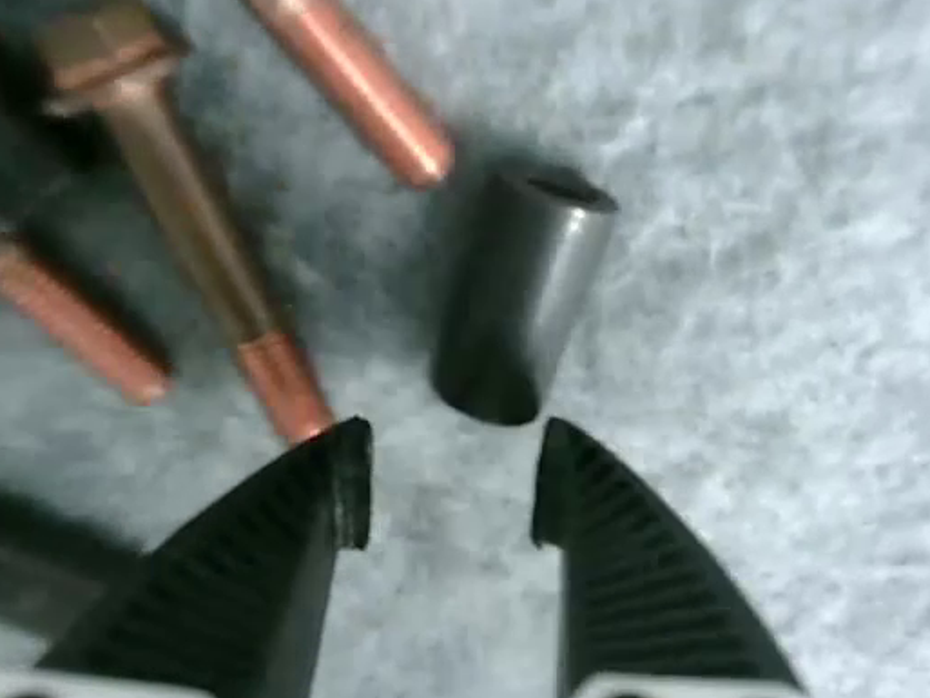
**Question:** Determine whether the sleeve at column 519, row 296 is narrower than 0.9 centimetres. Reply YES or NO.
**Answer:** NO

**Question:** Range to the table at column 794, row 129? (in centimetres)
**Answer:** The depth is 10.9 centimetres.

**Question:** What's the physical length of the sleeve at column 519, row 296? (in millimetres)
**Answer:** Probably 37 millimetres.

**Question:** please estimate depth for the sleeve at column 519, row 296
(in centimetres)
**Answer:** Approximately 10.6 centimetres.

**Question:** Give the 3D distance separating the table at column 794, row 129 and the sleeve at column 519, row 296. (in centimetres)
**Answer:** Around 4.3 centimetres, point to point.

